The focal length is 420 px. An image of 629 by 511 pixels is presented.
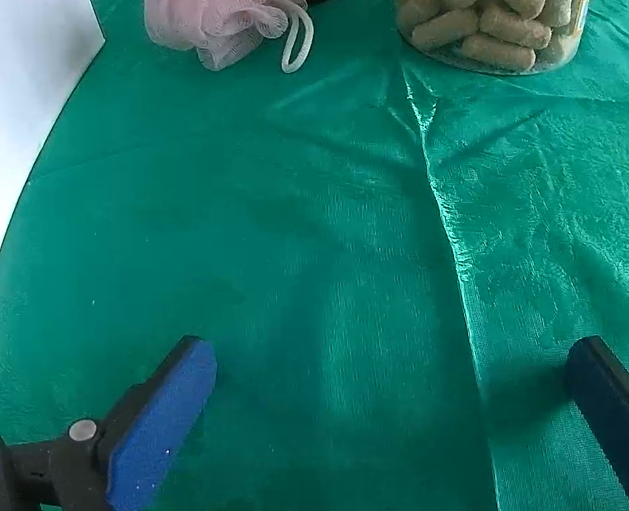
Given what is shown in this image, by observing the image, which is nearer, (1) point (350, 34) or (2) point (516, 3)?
(2) point (516, 3)

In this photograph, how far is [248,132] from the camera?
16.6 cm

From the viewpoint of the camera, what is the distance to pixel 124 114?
19.2cm

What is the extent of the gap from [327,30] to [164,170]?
0.12 m

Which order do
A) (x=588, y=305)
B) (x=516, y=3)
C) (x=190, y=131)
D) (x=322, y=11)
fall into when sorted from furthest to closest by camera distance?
(x=322, y=11), (x=190, y=131), (x=516, y=3), (x=588, y=305)

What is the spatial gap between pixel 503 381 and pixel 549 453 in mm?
25

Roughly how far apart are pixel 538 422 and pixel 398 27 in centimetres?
19.3

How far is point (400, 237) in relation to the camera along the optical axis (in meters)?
0.13

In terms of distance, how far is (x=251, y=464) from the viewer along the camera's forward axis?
10.0cm

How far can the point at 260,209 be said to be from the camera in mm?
144

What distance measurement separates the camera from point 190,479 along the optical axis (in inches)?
3.92

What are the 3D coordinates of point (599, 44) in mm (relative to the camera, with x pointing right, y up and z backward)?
(162, 123, -176)

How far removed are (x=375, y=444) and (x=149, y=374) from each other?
70mm

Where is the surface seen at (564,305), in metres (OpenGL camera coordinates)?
(0.074, -0.016, -0.107)

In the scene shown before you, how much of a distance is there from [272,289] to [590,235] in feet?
0.35

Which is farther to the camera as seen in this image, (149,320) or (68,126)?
(68,126)

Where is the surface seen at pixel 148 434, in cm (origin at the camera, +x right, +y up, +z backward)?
(-3.7, -3.8, -7.8)

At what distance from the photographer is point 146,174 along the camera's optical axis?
0.536 ft

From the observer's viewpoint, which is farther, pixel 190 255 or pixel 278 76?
pixel 278 76

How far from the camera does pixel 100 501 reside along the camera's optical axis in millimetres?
53

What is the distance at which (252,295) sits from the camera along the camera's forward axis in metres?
0.13

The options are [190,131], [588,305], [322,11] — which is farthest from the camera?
[322,11]

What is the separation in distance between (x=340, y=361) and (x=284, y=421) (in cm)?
2.3
